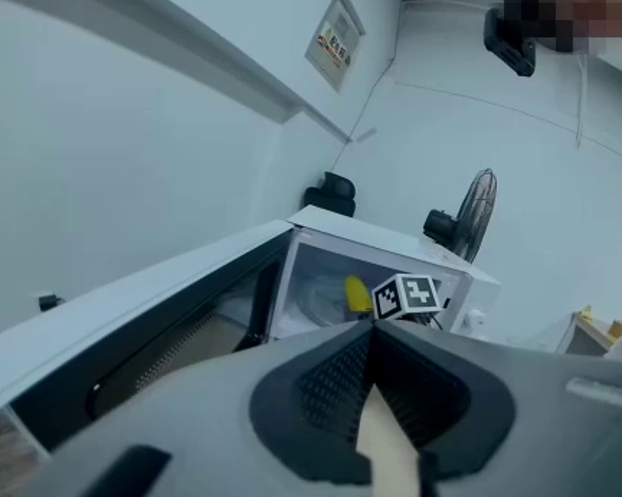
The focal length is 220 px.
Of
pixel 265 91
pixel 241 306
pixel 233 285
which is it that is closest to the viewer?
pixel 233 285

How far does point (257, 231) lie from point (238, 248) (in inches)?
2.63

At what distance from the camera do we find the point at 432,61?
1.246 meters

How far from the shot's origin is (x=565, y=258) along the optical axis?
94.6 cm

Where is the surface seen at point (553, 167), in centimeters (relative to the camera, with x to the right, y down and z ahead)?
(177.1, -55.5, 89.9)

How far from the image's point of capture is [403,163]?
1.529 m

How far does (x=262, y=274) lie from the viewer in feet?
1.081

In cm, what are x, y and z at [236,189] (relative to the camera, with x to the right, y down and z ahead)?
(-43.4, -32.8, 123.3)

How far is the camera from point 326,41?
97.9cm

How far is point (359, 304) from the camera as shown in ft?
1.476

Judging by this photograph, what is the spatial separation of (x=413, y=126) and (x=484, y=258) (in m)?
1.214

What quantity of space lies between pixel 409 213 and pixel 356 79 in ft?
3.780

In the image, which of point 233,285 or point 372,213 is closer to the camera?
point 233,285

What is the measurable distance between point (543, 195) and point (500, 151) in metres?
0.482

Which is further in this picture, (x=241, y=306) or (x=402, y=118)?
(x=402, y=118)

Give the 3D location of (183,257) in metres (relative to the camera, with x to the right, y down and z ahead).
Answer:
(-0.101, 0.009, 0.169)

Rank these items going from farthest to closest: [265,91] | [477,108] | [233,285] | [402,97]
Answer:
[402,97] > [477,108] > [265,91] > [233,285]

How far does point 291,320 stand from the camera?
1.525 ft

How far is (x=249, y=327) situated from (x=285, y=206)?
3.990 feet

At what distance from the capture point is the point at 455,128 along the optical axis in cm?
126.8

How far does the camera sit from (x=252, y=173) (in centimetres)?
126.9

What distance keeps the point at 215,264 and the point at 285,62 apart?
45.28 inches

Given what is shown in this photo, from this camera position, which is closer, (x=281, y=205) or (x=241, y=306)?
(x=241, y=306)
